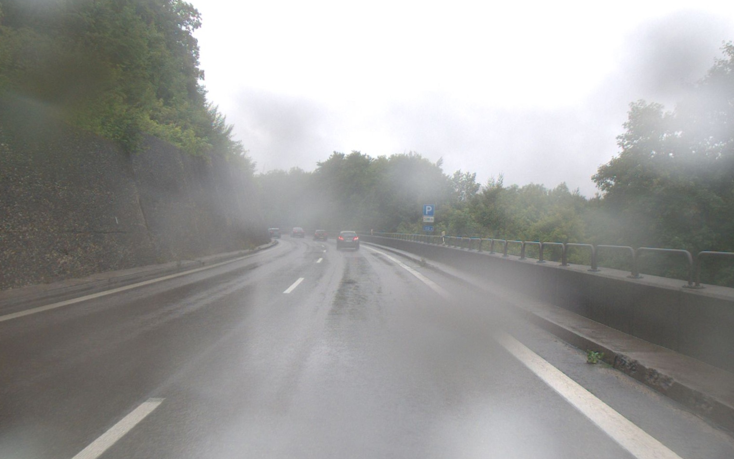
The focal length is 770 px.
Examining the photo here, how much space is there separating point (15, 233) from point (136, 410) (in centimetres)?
1208

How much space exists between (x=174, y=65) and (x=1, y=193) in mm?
56379

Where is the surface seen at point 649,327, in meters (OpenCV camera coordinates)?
(3.60, 1.19, 9.73)

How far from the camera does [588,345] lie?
9847mm

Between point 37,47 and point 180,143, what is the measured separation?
34.3 feet

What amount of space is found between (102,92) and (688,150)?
24461 mm

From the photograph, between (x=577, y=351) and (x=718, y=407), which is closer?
(x=718, y=407)

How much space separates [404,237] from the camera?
4255cm

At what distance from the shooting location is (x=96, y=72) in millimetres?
33232

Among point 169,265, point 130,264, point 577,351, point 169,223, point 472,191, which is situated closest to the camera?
point 577,351

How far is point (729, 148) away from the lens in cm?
2941

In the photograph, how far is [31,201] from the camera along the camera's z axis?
18.3 m

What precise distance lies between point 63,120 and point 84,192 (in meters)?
2.03

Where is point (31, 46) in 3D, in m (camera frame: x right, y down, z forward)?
(-12.90, -6.71, 30.15)

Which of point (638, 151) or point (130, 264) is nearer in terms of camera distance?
point (130, 264)

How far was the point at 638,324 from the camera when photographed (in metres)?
9.91

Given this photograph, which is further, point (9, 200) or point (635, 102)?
point (635, 102)

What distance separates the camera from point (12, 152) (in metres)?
18.0

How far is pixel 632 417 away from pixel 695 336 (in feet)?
8.12

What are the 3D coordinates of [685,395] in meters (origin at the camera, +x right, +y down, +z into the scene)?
(2.90, 1.44, 6.97)

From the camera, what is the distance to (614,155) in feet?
116

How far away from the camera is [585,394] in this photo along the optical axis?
7299 millimetres

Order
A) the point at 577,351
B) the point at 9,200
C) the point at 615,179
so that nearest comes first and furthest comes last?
the point at 577,351 < the point at 9,200 < the point at 615,179
